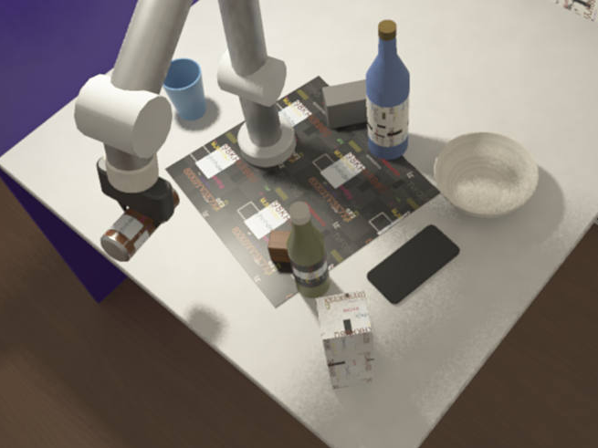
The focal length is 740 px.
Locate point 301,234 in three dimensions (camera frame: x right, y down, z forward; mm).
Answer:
(4, 16, 1118)

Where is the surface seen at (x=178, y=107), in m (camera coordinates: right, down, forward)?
(-0.236, -0.229, 1.471)

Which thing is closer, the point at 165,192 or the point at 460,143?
the point at 165,192

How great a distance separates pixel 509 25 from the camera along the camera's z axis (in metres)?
1.558

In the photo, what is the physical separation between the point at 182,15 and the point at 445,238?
60.3 centimetres

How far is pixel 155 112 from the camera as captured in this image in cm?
94.0

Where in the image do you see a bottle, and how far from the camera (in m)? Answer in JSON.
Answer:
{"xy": [307, 254], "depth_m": 1.145}

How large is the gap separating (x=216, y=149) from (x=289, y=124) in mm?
153

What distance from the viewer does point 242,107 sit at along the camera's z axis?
1.333 meters

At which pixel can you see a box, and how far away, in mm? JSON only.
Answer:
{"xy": [347, 338], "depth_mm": 1023}

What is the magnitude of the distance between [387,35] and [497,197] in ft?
1.217

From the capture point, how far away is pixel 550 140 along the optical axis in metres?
1.390

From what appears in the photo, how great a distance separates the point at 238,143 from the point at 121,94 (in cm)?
50.7

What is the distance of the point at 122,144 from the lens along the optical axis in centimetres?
93.1

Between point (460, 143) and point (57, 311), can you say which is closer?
point (460, 143)

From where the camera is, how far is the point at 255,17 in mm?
1159

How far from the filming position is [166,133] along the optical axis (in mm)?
980

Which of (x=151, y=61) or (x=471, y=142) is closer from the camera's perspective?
(x=151, y=61)

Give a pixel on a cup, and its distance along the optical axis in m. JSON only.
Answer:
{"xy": [190, 96], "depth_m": 1.438}

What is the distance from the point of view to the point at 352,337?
1.020 meters
